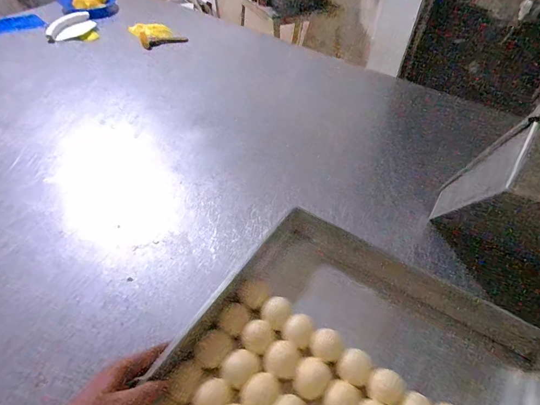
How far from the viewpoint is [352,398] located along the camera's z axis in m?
0.404

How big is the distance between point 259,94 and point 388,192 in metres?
0.540

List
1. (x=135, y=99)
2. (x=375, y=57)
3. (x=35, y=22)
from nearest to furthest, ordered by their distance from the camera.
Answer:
(x=135, y=99) < (x=35, y=22) < (x=375, y=57)

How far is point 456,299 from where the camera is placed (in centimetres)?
50.0

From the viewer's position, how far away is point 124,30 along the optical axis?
1094mm

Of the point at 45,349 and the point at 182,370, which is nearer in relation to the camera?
the point at 182,370

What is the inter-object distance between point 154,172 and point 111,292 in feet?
0.812

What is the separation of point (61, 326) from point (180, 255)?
17.7 centimetres

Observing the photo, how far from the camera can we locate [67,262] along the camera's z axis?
1.755ft

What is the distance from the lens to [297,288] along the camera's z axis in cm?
50.6

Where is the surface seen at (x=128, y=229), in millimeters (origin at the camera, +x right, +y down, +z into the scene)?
(-234, 45, 580)

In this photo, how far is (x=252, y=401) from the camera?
397 millimetres

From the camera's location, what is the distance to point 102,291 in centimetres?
50.4

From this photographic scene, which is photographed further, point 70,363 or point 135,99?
point 135,99

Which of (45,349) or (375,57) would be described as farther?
(375,57)

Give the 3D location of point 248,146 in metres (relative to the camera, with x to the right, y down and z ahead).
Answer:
(-0.045, -0.124, 0.749)

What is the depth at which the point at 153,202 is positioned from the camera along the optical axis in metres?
0.620

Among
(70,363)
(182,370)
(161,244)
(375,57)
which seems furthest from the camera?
(375,57)

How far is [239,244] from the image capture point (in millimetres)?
569

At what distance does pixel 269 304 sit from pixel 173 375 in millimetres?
145

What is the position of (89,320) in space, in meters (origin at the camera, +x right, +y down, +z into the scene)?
(-0.244, 0.161, 0.480)

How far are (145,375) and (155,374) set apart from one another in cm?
1.2

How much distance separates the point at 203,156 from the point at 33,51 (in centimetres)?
60.6
